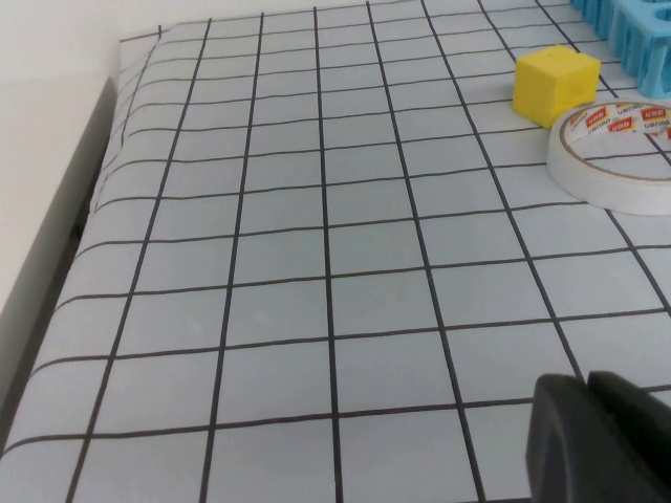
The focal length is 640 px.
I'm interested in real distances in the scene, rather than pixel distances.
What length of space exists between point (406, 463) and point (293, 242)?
0.472 feet

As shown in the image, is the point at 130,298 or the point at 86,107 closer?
the point at 130,298

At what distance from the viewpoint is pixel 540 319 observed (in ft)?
0.936

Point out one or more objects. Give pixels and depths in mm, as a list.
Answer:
- yellow cube [556, 83]: 385 mm
- tape roll [613, 147]: 388 mm

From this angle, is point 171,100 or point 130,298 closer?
point 130,298

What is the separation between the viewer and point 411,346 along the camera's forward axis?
27.8 cm

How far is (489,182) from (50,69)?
49.7 centimetres

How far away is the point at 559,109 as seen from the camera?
1.305 ft

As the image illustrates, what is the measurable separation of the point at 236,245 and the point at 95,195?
0.132m

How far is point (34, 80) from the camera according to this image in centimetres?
65.7

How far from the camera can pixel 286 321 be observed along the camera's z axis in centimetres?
29.6

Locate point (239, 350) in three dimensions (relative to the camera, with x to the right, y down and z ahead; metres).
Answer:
(-0.044, 0.041, 0.284)

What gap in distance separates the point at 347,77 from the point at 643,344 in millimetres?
310

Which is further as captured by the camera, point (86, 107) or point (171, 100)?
point (86, 107)

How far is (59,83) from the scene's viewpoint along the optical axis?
0.646 m

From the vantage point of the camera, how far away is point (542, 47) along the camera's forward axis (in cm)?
50.5

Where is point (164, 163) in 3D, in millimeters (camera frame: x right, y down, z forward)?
(-113, -61, 416)

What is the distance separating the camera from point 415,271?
31.5 centimetres
